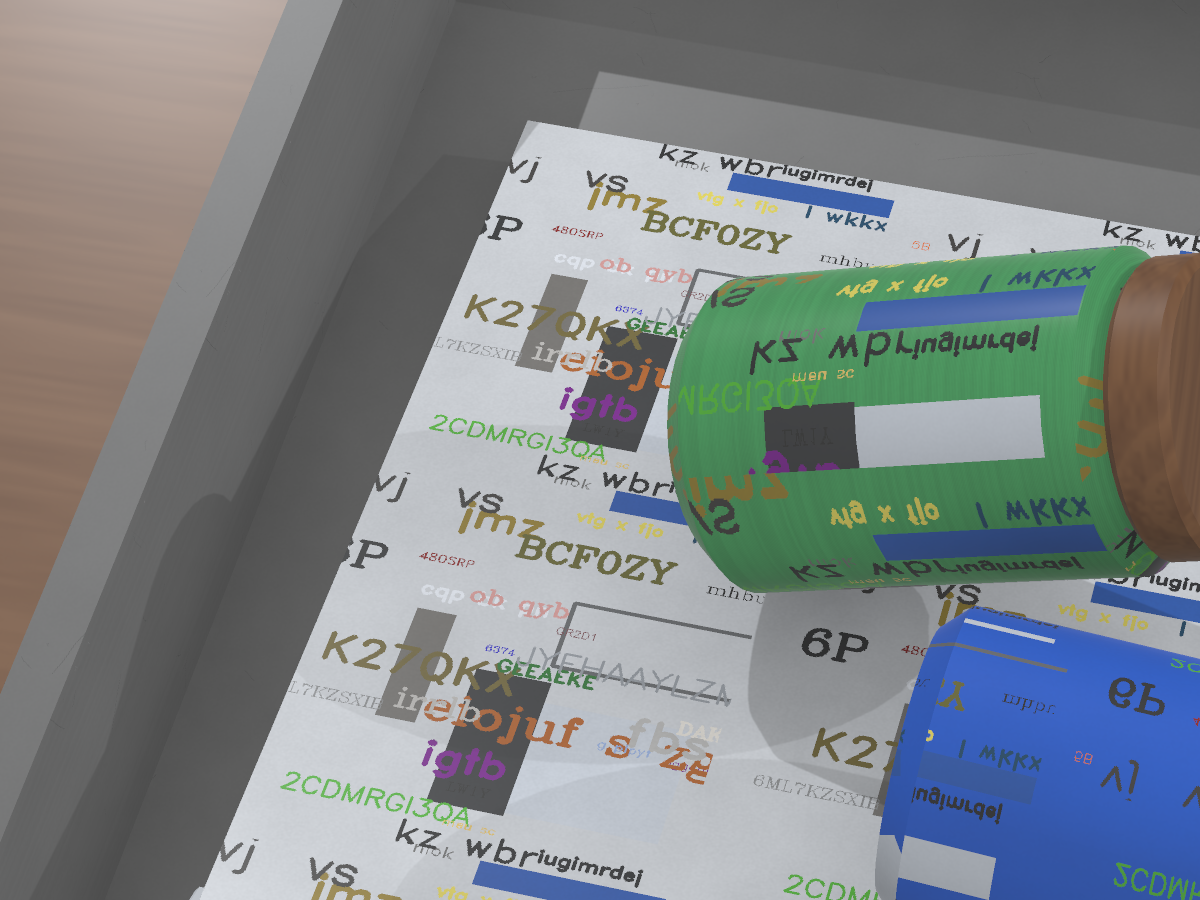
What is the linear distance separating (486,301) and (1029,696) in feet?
0.763

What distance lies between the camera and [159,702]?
1024 mm

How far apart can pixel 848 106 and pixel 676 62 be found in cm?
4.8

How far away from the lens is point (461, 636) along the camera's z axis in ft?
3.223

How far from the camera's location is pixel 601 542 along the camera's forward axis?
3.288 ft

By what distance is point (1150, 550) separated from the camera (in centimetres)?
92.3

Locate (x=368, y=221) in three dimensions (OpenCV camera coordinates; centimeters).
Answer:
(-6.0, -5.9, 110.7)

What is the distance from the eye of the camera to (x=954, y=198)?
108.3 centimetres

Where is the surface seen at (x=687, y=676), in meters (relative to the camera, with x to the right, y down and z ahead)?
(0.020, 0.051, 0.973)

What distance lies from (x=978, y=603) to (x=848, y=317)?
8.8 cm

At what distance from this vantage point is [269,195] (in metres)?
1.031

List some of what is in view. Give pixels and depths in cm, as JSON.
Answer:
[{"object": "jar", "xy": [944, 422], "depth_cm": 91.6}]

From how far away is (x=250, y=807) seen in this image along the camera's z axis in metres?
0.948

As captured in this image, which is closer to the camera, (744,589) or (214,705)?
(744,589)

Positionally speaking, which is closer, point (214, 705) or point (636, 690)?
point (636, 690)

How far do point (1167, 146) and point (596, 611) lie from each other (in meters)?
0.212

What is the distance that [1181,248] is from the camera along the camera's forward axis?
106.9 centimetres
